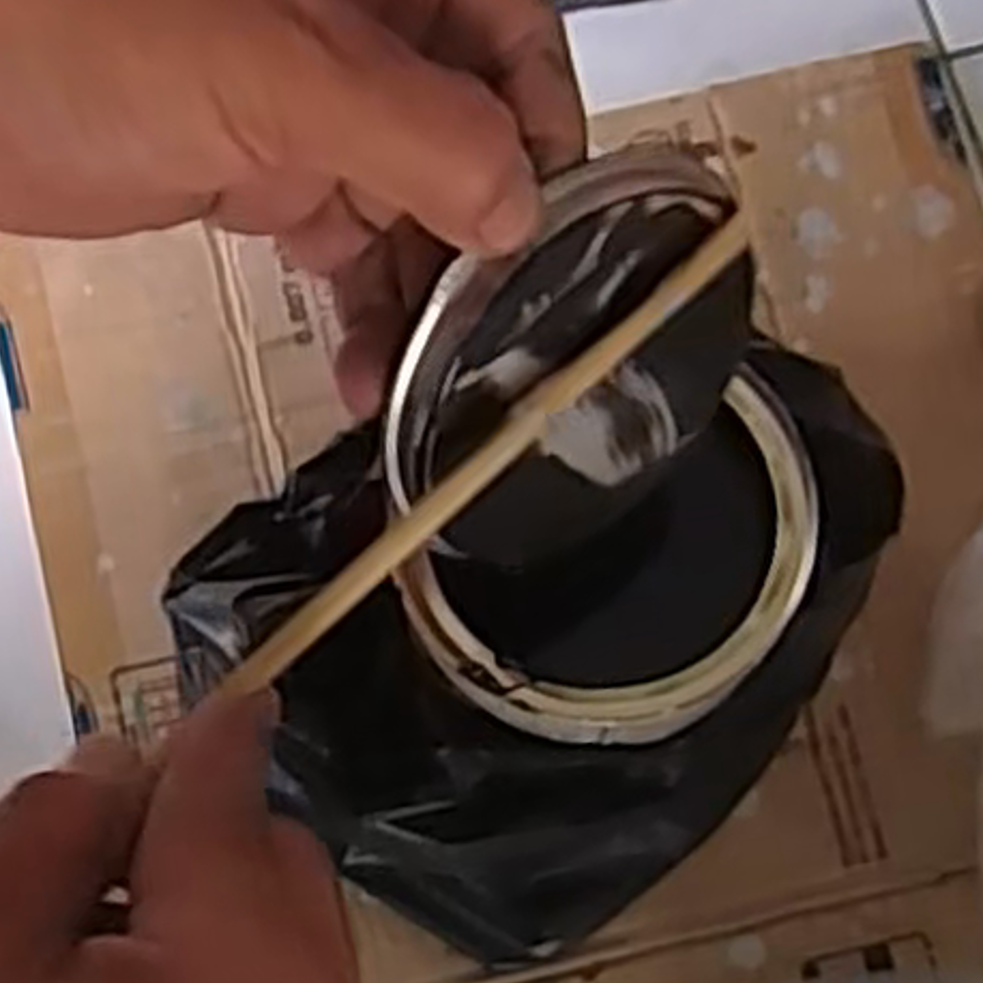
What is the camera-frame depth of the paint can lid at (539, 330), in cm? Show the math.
Opposite edges: (718, 171), (399, 509)
Real size parallel to the image plane ≈ 8.8 cm
Apparent size = √((718 − 399)² + (509 − 171)²) = 465 px
Focal length ≈ 1580 px
Distance = focal length × real size / apparent size = 1580 × 8.8 / 465 = 29.9 cm
